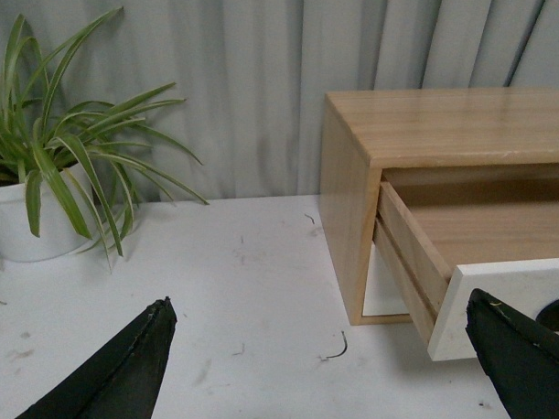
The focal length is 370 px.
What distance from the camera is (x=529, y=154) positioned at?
0.319m

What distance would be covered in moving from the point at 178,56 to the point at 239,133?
0.149m

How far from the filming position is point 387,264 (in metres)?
0.324

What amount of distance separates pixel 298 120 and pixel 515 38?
348 mm

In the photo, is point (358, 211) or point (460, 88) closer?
point (358, 211)

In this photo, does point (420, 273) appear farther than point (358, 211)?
No

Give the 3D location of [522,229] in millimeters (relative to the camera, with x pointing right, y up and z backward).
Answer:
(240, -19, -358)

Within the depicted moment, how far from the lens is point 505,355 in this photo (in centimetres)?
8.5

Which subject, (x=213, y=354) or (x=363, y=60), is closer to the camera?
(x=213, y=354)

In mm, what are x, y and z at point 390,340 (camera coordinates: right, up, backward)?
(122, -145, -400)

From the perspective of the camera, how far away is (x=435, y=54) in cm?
56.0

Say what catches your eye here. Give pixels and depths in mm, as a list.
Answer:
- potted plant [38,185]: 433 mm

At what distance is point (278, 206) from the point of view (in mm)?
666

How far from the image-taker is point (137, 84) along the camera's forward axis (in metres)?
0.567

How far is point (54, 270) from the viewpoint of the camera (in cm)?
51.0

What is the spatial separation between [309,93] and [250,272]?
29.5cm

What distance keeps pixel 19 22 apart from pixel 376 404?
2.143 feet

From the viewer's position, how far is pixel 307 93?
0.583 metres
